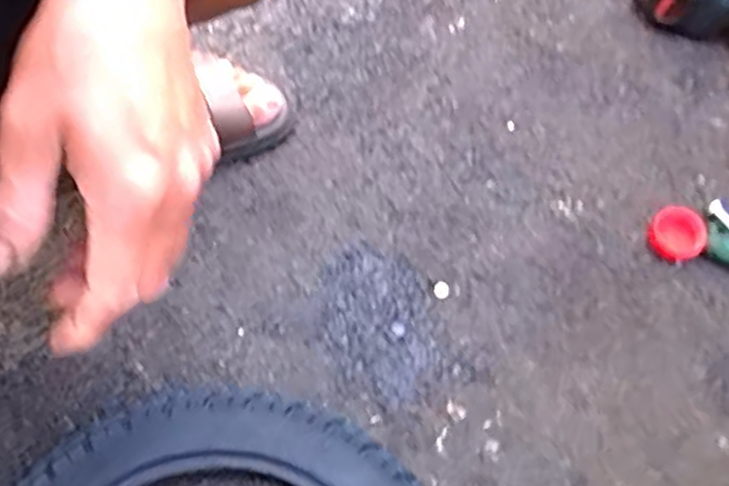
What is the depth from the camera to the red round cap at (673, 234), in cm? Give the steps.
Edge pixels: (645, 235), (708, 235)
Physical size across the view ≈ 5.7 cm
Size in pixels = 708 − 645 = 63 px
Focal length ≈ 730 px
Distance from the camera = focal length × physical size ÷ size in pixels = 730 × 5.7 ÷ 63 = 66.0 cm
